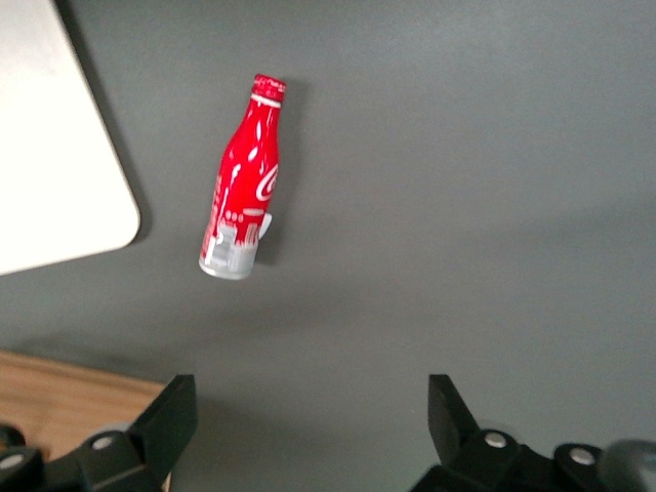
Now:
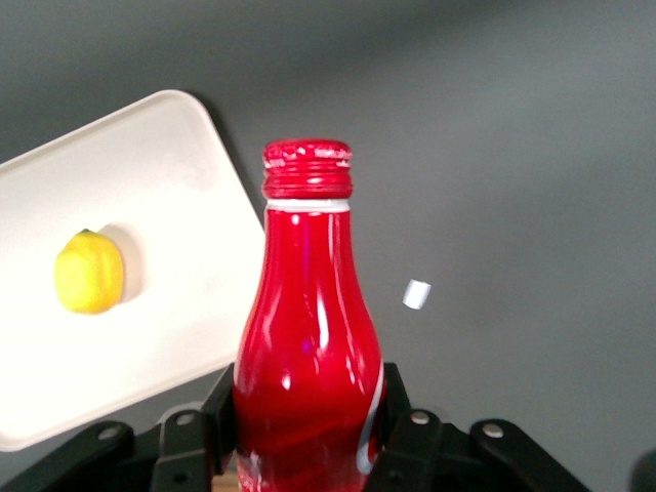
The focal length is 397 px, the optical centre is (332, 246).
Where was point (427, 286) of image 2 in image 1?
[269, 214]
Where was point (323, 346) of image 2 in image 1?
moved
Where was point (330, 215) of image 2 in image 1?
moved
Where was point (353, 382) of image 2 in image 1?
moved
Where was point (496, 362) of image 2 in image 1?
[332, 304]
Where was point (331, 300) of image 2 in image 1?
moved
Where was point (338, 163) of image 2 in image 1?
moved
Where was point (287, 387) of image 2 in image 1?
moved
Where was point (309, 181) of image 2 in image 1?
moved
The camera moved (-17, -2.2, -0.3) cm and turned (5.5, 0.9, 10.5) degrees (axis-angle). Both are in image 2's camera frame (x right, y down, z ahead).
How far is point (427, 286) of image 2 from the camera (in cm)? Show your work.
In image 1: (269, 214)
Lens distortion: small
With the camera's turn undone = (269, 214) rotated by (-5.5, -0.9, -10.5) degrees = (261, 265)
Disparity in x = 261 - 427 = -166 px
Pixels from centre = 261 - 332 = -71 px
Depth = (focal length · move right - pixels from centre · move ahead) / disparity = (397 · (-17) - (-71) · (-0.3)) / (-166) = (-6749 - 21.3) / (-166) = -6770.3 / (-166) = 40.8 cm
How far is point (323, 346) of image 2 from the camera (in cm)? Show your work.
In image 1: it moved, so can't triangulate
Depth by eye ≈ 11.2 cm
